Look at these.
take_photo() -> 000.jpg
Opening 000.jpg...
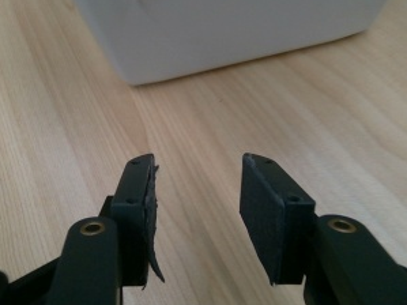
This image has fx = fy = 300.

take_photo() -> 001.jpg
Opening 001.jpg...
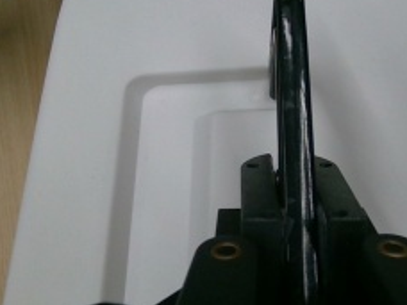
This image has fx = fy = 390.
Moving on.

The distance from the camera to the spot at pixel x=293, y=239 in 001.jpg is eight centimetres.
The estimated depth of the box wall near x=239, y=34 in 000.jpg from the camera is fifteen centimetres.
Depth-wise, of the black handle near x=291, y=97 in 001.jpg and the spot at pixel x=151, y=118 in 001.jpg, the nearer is the black handle near x=291, y=97 in 001.jpg.
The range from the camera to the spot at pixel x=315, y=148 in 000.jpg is sixteen centimetres.
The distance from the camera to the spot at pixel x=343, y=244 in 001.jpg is seven centimetres.
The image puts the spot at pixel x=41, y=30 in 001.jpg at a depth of thirty-six centimetres.
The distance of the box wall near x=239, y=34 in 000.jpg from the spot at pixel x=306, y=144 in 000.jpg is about seven centimetres.
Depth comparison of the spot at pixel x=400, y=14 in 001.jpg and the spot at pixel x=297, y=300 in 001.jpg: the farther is the spot at pixel x=400, y=14 in 001.jpg.
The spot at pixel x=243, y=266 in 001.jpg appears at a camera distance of seven centimetres.
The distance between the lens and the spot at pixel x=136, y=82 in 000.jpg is seventeen centimetres.
